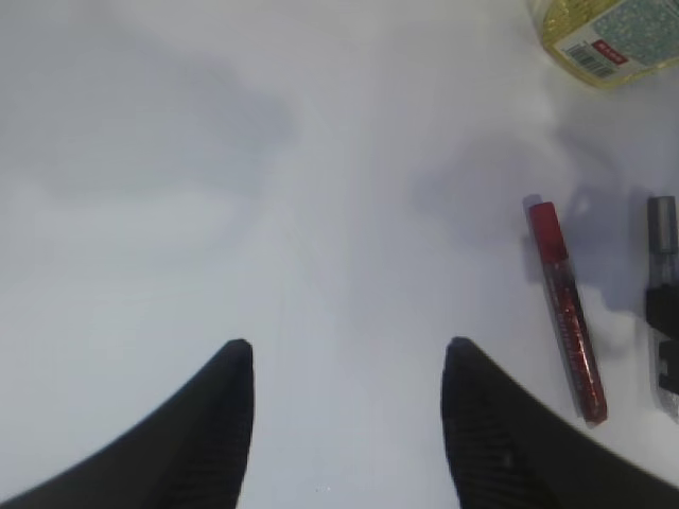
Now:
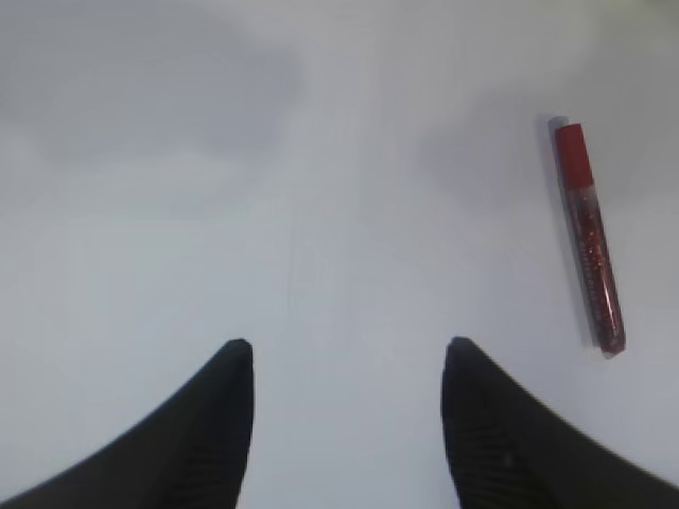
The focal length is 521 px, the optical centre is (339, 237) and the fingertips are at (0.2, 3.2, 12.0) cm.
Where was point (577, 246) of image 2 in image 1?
[556, 318]
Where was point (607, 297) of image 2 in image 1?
[587, 367]
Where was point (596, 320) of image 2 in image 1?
[578, 390]
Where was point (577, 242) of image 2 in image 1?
[556, 313]
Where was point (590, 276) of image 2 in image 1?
[570, 346]
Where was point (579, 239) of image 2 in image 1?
[557, 310]
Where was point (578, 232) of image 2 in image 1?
[556, 304]
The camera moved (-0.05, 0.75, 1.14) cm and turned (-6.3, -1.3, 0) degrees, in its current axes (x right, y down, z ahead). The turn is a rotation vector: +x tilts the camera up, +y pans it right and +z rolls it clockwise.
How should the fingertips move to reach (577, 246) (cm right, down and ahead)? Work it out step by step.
Match in image 1: (556, 318)
Lens distortion: small, but there's too little parallax to triangulate reliably
Depth by eye ≈ 28.2 cm
Right of the camera ≈ 12.7 cm
Down from the camera ≈ 0.5 cm
Offset = (right, down, depth) - fingertips = (12.7, 0.5, 28.2) - (0.2, 3.2, 12.0) = (12.5, -2.7, 16.2) cm
Would closing now pinch that exact spot? no
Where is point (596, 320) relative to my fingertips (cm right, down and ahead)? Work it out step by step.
Match in image 1: (578, 390)
Lens distortion: small, but there's too little parallax to triangulate reliably
Depth by eye ≈ 28.4 cm
Right of the camera = (x - centre x) × depth / focal length = (596 - 339) × 28.4 / 521 = 14.0 cm
Down from the camera = (y - centre y) × depth / focal length = (320 - 237) × 28.4 / 521 = 4.5 cm
Offset = (right, down, depth) - fingertips = (14.0, 4.5, 28.4) - (0.2, 3.2, 12.0) = (13.8, 1.3, 16.4) cm
Would closing now pinch that exact spot? no
